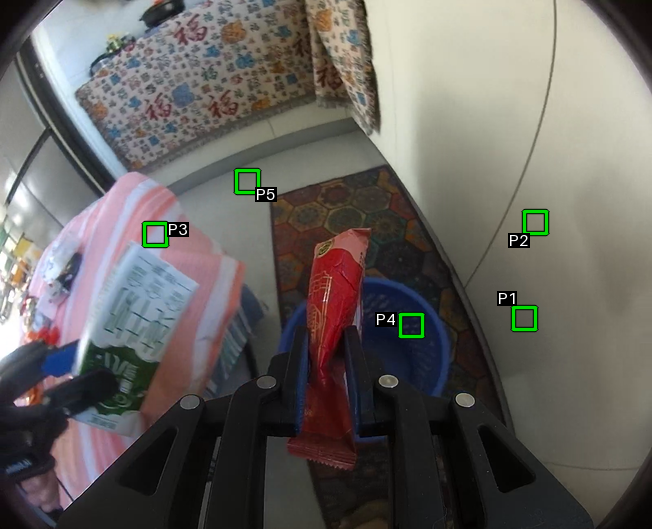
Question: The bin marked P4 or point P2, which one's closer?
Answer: point P2

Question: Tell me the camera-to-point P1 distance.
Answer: 305mm

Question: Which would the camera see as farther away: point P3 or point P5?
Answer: point P5

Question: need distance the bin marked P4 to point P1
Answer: 214mm

